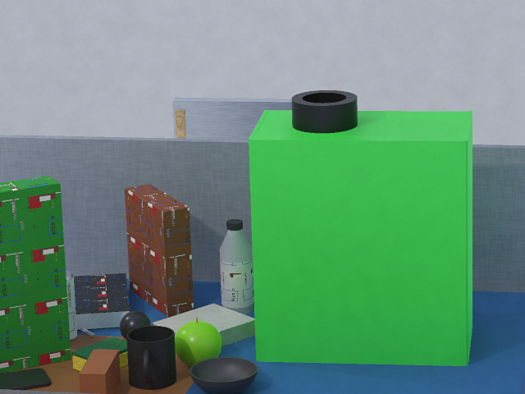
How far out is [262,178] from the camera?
11.081 feet

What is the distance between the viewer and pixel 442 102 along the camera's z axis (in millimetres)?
6680

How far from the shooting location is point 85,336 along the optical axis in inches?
142.60

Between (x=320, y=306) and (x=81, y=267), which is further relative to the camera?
(x=81, y=267)

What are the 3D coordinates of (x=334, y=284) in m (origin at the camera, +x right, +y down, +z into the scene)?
(0.123, 0.149, 3.414)

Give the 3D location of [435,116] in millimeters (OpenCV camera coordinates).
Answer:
(301, -139, 3470)

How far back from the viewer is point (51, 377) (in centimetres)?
343.0

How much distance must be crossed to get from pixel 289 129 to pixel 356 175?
15.3 cm

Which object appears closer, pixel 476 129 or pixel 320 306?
pixel 320 306

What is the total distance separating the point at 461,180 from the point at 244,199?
66.8 cm

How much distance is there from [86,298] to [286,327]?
0.461 metres

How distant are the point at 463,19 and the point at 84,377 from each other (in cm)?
354.5

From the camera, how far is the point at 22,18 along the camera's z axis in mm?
6855

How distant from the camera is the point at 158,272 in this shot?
3.710 metres

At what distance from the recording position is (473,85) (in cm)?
664.5

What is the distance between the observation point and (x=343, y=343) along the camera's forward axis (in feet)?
11.295

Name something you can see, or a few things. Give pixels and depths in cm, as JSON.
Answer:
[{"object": "mug", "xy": [151, 357], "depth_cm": 334.7}, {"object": "block", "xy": [101, 373], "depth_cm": 328.9}]

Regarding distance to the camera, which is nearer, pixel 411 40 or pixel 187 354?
pixel 187 354
